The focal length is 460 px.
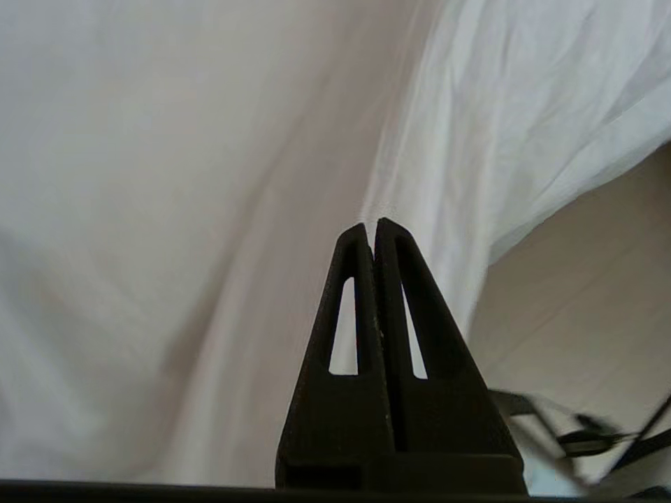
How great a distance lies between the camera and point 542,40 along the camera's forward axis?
346mm

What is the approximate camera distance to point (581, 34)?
36.6 centimetres

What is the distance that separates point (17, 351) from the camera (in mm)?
250

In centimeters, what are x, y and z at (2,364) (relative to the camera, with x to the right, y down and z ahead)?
(-18.4, 6.2, 24.8)

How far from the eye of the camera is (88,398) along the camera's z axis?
0.889 feet

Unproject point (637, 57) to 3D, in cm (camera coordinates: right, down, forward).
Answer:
(26.6, -17.1, 40.4)

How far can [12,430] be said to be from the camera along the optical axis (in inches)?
9.93

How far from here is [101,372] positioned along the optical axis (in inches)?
10.75

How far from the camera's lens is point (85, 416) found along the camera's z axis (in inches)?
10.70

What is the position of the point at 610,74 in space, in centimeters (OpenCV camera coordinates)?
(23.1, -14.9, 38.5)

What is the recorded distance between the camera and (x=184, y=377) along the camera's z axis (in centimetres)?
29.3

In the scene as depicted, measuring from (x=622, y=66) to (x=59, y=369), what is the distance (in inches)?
19.05

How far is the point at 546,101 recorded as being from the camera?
13.99 inches
